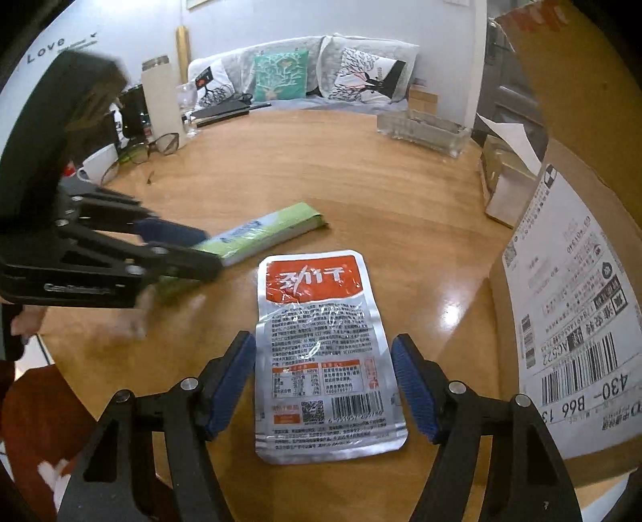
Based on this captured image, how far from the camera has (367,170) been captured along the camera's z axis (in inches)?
10.75

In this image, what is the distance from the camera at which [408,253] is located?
177 mm

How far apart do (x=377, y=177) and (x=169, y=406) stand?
27.7 centimetres

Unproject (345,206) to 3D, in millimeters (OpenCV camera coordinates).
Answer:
(23, -61, 218)

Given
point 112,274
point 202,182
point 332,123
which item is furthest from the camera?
point 332,123

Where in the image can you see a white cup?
[98, 164]

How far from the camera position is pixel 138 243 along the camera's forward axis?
0.192 metres

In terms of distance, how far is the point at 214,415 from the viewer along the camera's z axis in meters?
0.062

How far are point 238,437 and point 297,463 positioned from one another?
0.100ft

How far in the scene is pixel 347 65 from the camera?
1.103 metres

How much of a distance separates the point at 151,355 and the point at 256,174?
227 millimetres

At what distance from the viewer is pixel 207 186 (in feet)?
0.845

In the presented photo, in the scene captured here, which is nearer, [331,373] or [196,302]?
[331,373]

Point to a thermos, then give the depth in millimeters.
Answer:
(161, 100), 310 millimeters

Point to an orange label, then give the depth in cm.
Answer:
(314, 280), 15.1 cm

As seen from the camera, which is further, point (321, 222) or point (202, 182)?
point (202, 182)

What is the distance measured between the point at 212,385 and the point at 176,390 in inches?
0.52

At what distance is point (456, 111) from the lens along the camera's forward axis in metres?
1.238

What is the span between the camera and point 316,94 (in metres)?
1.325

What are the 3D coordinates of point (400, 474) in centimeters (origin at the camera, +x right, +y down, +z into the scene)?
(3.7, 9.2, 8.1)

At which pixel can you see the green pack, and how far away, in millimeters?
(260, 235), 174 millimeters
